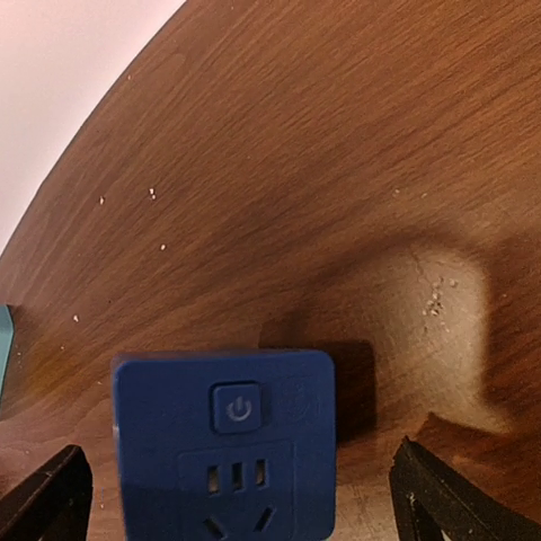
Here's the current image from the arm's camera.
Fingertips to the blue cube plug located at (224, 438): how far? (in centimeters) 1.3 cm
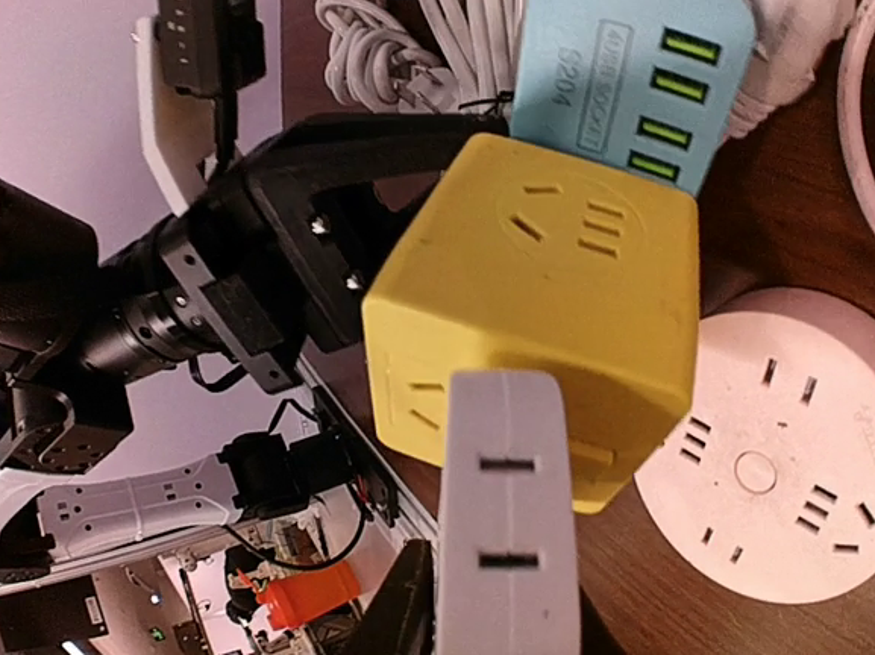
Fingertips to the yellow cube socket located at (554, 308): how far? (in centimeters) 5.3 cm
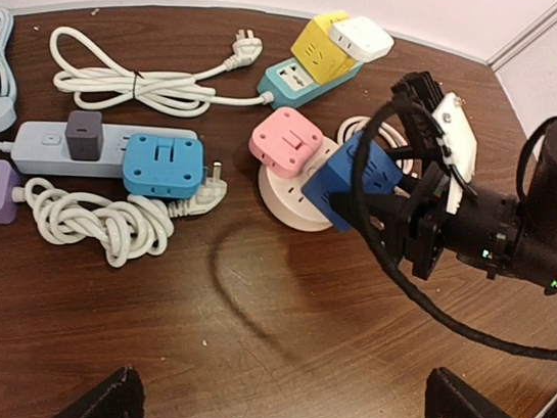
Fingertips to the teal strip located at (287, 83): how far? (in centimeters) 33.8 cm
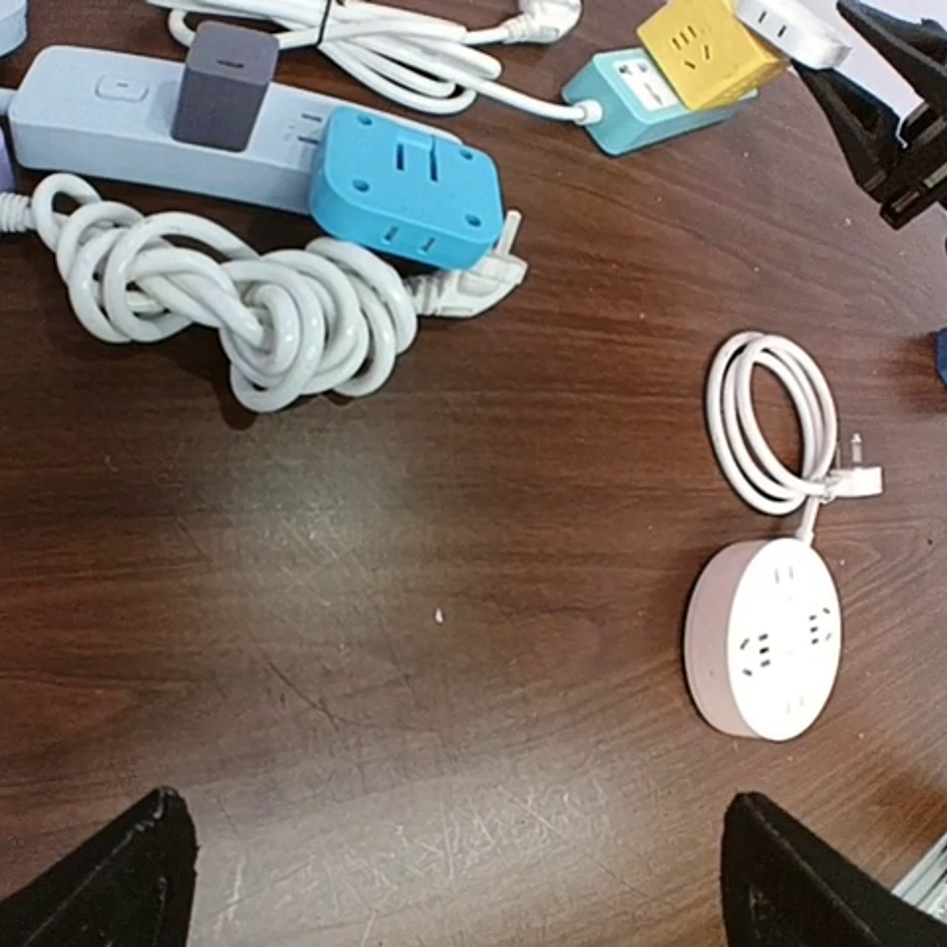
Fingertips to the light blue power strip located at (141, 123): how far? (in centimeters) 22.7 cm
